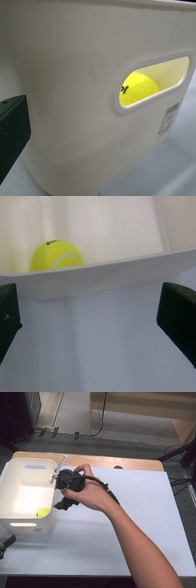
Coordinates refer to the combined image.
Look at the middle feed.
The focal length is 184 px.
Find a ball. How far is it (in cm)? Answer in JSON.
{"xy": [56, 255], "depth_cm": 19.6}
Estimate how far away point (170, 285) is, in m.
0.096
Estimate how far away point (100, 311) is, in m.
0.261
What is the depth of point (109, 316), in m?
0.260
